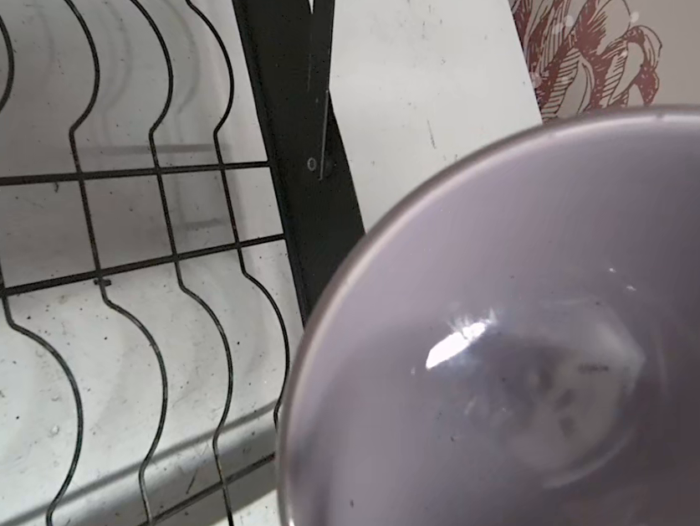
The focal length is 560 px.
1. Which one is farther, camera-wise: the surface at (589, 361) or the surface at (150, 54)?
The surface at (150, 54).
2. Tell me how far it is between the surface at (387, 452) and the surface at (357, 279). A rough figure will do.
Approx. 4 centimetres.
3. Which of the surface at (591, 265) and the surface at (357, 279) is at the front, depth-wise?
The surface at (357, 279).
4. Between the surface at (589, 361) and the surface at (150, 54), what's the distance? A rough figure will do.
Approx. 22 centimetres.
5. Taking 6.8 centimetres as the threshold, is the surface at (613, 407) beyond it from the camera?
Yes.
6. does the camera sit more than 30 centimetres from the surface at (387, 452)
No.
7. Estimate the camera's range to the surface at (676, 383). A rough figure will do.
Approx. 13 centimetres.
